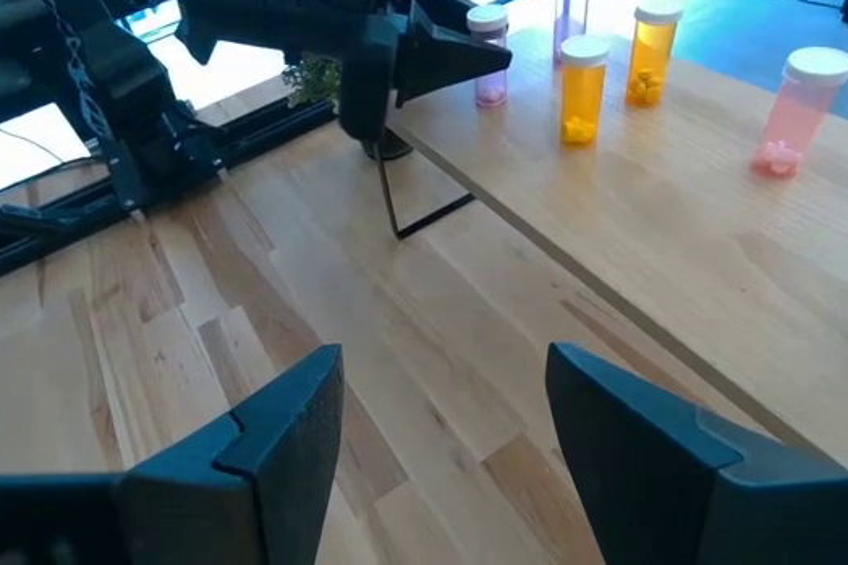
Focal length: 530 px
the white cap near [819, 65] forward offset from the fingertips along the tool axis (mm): 166
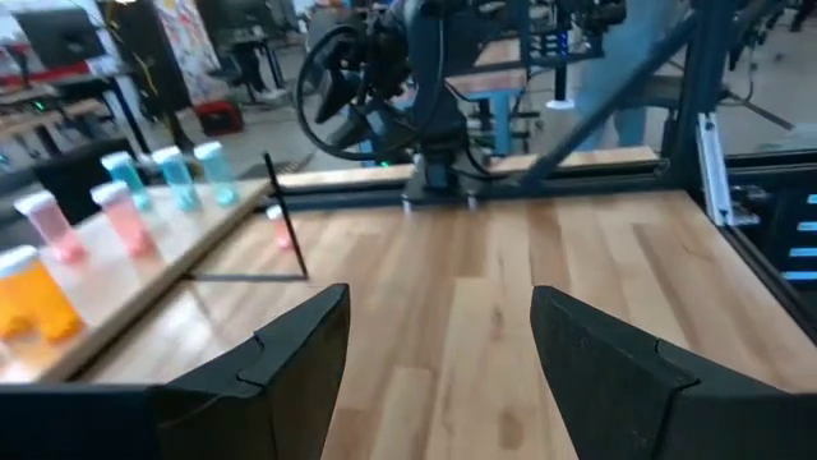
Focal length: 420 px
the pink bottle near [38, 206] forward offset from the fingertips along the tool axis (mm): 247
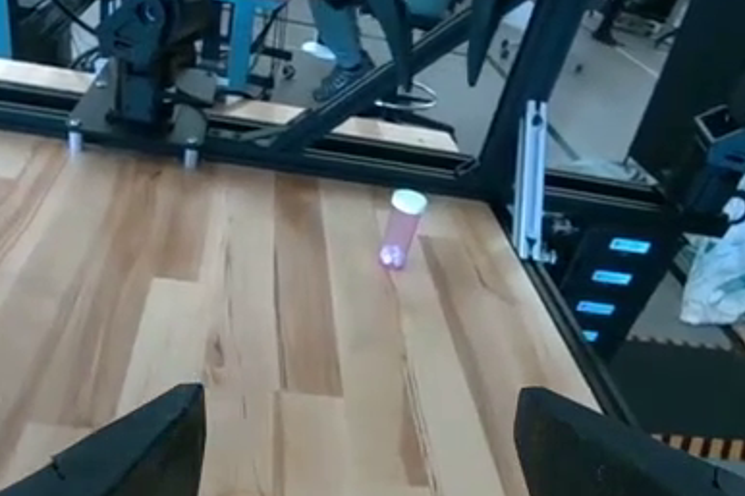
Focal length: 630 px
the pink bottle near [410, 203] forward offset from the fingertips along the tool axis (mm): 394
